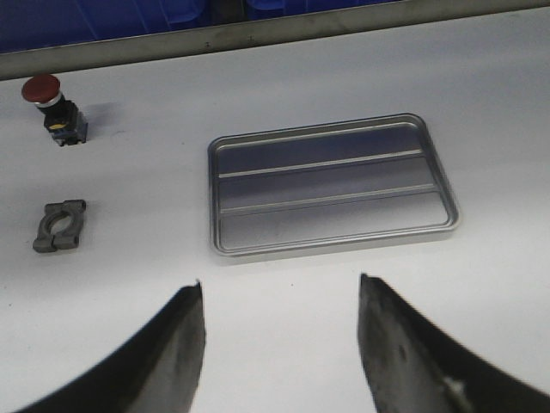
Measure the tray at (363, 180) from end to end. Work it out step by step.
Actual size: about 23.2 cm
Endpoints: (211, 197), (443, 170)
Size in the image = sqrt((443 - 211)^2 + (197 - 170)^2) = 234 px
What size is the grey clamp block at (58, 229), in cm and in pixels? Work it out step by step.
Actual size: about 5.1 cm
Endpoints: (54, 250), (66, 200)
Size in the image = sqrt((66 - 54)^2 + (250 - 200)^2) = 51 px
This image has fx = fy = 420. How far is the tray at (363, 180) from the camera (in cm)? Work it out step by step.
Distance from the camera = focal length * actual size / size in the image = 420 * 23.2 / 234 = 41.6 cm
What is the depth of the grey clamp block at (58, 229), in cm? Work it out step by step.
Distance from the camera = focal length * actual size / size in the image = 420 * 5.1 / 51 = 42.0 cm
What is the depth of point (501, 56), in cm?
50.8
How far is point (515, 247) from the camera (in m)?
0.38
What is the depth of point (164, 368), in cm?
8.1
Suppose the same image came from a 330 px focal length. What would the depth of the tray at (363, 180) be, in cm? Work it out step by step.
Distance from the camera = focal length * actual size / size in the image = 330 * 23.2 / 234 = 32.7 cm
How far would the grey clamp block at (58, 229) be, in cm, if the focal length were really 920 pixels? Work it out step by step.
Distance from the camera = focal length * actual size / size in the image = 920 * 5.1 / 51 = 92.0 cm
